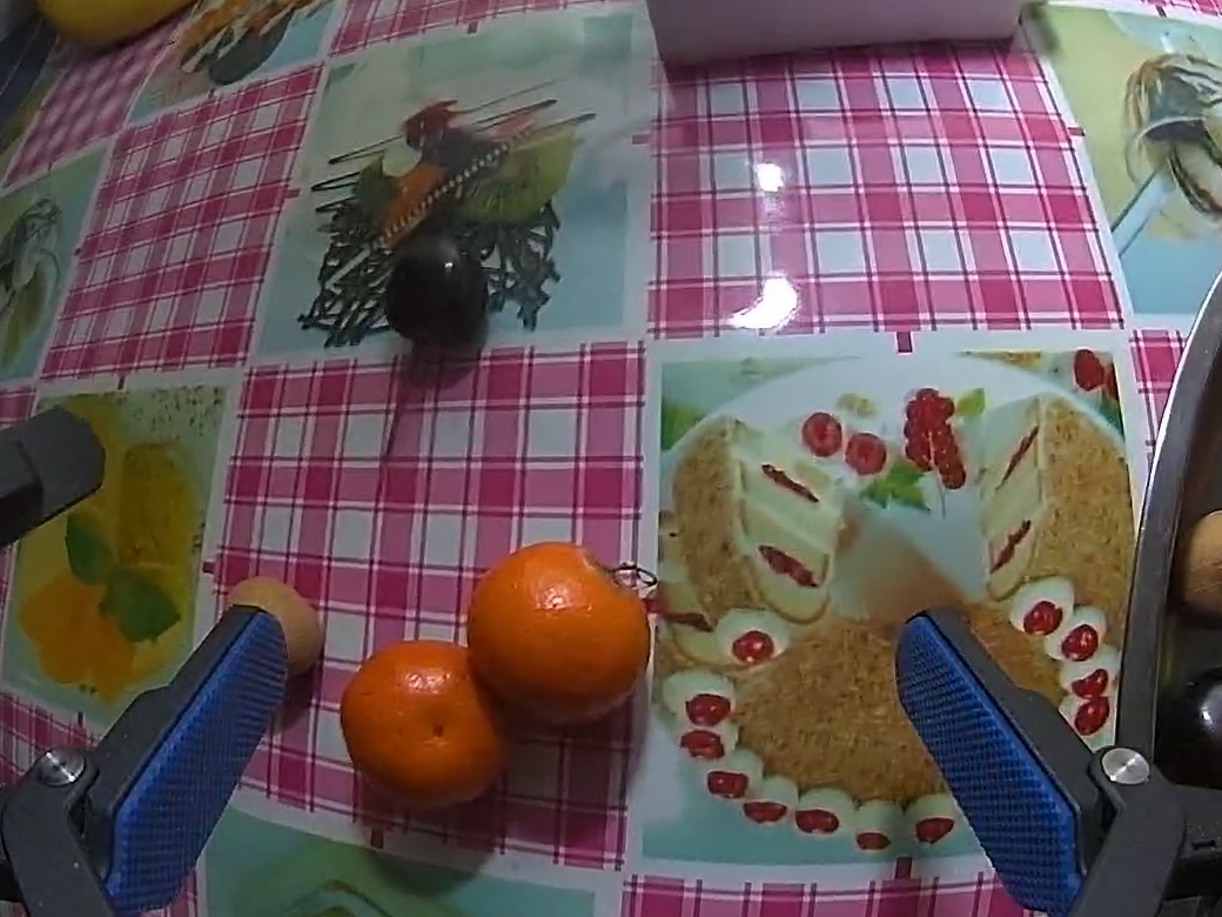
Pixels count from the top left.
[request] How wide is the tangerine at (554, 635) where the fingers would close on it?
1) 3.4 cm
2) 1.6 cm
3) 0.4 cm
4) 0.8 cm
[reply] 1)
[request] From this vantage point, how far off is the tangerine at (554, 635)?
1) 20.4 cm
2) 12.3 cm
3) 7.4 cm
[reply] 2)
